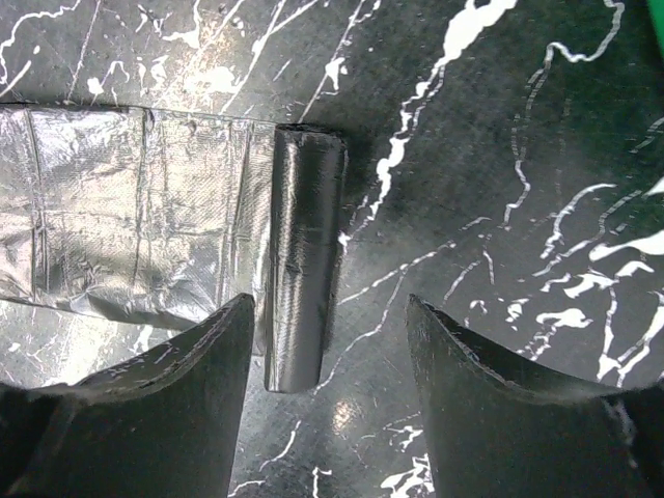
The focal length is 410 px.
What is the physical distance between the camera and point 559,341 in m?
0.198

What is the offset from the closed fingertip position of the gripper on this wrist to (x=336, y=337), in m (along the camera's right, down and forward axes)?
(0.002, 0.024, 0.061)

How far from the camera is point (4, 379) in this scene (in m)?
0.248

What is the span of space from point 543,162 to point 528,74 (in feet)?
0.116

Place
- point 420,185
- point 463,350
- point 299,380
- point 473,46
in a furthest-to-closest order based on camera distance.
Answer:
point 299,380
point 420,185
point 473,46
point 463,350

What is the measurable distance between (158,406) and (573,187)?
0.172 m

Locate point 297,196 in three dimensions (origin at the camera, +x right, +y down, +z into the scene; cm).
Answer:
(-1.5, -2.2, 15.6)

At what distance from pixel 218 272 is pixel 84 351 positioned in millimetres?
103

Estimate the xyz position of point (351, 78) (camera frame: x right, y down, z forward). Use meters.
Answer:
(0.006, -0.070, 0.161)

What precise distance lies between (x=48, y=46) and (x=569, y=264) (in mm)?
243

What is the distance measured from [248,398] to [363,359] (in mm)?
74

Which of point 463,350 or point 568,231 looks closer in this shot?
point 463,350

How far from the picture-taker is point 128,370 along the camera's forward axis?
0.083 meters

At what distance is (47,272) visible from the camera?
0.213 m

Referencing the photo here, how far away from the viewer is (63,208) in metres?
0.197

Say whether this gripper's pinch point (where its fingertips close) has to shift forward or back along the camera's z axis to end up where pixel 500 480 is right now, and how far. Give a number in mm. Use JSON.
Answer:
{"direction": "back", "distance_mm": 77}

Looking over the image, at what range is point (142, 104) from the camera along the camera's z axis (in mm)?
173

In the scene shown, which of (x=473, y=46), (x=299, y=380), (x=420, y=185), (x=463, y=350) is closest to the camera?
(x=463, y=350)

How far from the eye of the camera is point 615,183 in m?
0.166

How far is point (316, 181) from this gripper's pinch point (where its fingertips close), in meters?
0.047

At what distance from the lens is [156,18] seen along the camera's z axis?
0.522 feet

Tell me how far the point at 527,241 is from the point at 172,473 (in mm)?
163

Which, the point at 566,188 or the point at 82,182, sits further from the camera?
the point at 82,182

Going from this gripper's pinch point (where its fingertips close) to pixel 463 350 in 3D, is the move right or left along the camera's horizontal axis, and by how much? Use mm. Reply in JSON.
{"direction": "right", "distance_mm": 31}

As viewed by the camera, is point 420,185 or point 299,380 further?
point 299,380

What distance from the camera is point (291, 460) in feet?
0.821

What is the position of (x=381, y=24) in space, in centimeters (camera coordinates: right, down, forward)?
(1.7, -8.6, 15.2)
